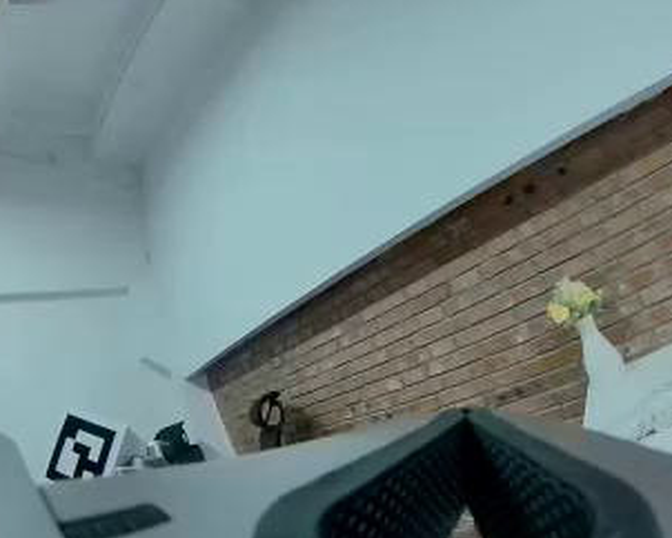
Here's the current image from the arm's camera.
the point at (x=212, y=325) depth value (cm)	194.0
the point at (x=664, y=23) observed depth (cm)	44.0
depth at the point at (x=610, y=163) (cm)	68.8
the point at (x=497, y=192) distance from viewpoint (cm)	94.3
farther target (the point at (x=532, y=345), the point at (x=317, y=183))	point at (x=317, y=183)
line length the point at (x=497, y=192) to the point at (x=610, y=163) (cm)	36.4
